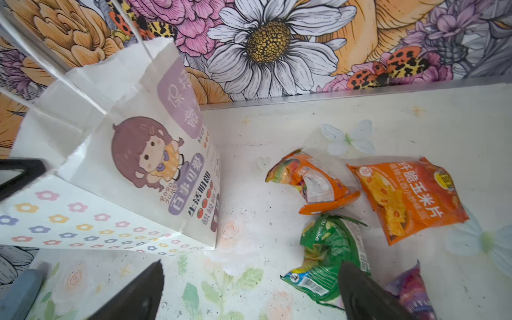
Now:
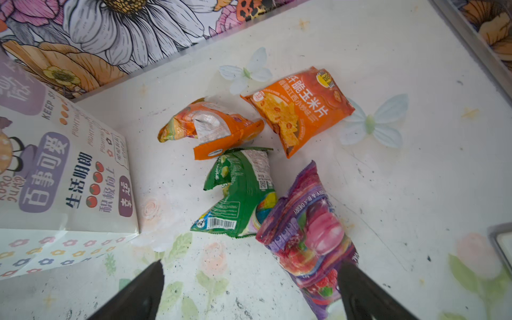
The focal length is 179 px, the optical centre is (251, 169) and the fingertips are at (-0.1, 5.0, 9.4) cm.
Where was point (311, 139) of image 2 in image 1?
[415, 233]
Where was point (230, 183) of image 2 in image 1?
[328, 249]
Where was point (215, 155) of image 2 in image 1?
[314, 214]
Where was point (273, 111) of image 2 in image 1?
[379, 192]
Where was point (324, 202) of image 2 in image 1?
[432, 315]
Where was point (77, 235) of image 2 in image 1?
[183, 238]
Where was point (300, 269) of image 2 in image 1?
out of view
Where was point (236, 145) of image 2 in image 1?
[334, 210]
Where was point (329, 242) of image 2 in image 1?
out of view
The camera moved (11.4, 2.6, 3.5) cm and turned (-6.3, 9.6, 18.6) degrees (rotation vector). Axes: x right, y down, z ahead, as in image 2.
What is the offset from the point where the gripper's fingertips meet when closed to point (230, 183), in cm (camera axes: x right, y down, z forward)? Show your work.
In image 1: (328, 249)
Lens distortion: small
Without the rotation = (328, 249) rotated by (6.3, -9.6, -18.6) degrees = (309, 202)
Parallax in x = 309 - 230 = 79 px
Pixels from centre = 309 - 251 = 58 px
Depth = (focal length · move right - pixels from centre · move ahead) / parallax = (179 · 11.4 - 58 · 3.5) / 79 = (2040.6 - 203) / 79 = 1837.6 / 79 = 23.3 cm
Right of the camera = (x - centre x) · depth / focal length = (230 - 251) · 23.3 / 179 = -2.7 cm
Down from the camera = (y - centre y) · depth / focal length = (183 - 169) · 23.3 / 179 = 1.8 cm
From the fingertips = (right, down, depth) - fingertips = (-2.7, 1.8, 23.3) - (-0.1, 5.0, 9.4) = (-2.6, -3.2, 13.9) cm
Between the fingers? no
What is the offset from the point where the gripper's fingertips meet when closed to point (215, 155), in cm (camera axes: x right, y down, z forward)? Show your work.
In image 1: (314, 214)
Lens distortion: small
Without the rotation = (314, 214) rotated by (6.3, -9.6, -18.6) degrees = (289, 176)
Parallax in x = 289 - 215 = 74 px
Pixels from centre = 289 - 251 = 38 px
Depth = (focal length · move right - pixels from centre · move ahead) / parallax = (179 · 11.4 - 38 · 3.5) / 74 = (2040.6 - 133) / 74 = 1907.6 / 74 = 25.8 cm
Right of the camera ≈ -5.2 cm
Down from the camera ≈ -1.8 cm
From the fingertips = (right, down, depth) - fingertips = (-5.2, -1.8, 25.8) - (-0.1, 5.0, 9.4) = (-5.1, -6.8, 16.4) cm
Between the fingers? no
